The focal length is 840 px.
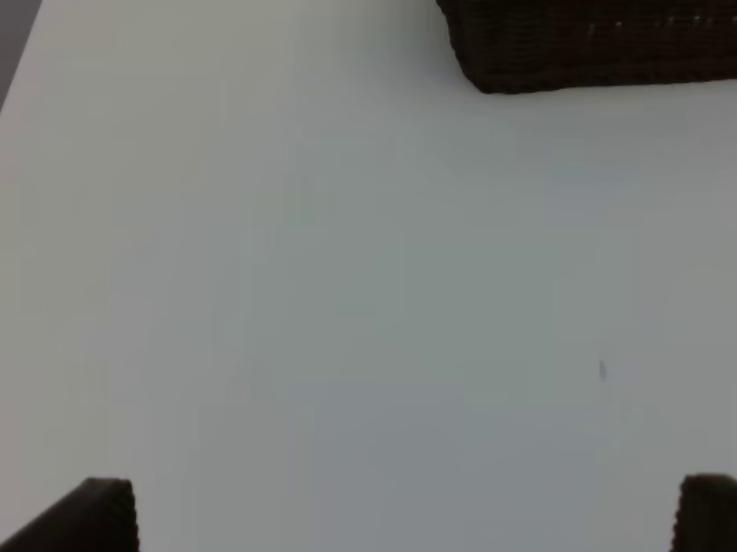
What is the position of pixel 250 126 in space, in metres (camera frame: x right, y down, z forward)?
(-0.070, -0.088, 0.503)

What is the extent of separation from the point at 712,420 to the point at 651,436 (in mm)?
28

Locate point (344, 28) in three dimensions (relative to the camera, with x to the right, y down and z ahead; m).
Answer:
(-0.015, -0.159, 0.546)

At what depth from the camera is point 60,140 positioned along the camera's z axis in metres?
0.51

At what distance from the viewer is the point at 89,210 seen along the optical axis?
47.6 centimetres

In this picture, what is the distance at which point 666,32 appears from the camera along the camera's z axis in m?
0.45

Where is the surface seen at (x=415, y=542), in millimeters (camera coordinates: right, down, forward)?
(20, 111, 349)

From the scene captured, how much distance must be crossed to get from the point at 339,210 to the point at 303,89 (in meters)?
0.10

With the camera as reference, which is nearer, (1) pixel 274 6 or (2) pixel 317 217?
(2) pixel 317 217

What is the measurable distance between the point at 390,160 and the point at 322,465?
0.18 metres

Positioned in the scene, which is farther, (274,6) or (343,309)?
(274,6)

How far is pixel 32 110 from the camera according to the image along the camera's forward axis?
1.730ft

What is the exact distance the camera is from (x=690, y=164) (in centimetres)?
45.7

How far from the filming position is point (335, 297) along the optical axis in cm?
42.6

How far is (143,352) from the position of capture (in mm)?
417

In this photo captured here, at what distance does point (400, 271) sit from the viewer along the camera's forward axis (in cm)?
43.2

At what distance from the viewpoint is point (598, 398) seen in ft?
1.24

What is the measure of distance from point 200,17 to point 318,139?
0.14 meters

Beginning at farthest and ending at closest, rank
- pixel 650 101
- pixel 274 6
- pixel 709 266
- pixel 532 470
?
pixel 274 6, pixel 650 101, pixel 709 266, pixel 532 470

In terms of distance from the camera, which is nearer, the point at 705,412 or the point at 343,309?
the point at 705,412

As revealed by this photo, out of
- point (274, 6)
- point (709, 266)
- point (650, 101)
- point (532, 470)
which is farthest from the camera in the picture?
point (274, 6)

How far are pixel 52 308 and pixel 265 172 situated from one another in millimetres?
136

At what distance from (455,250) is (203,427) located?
154 millimetres
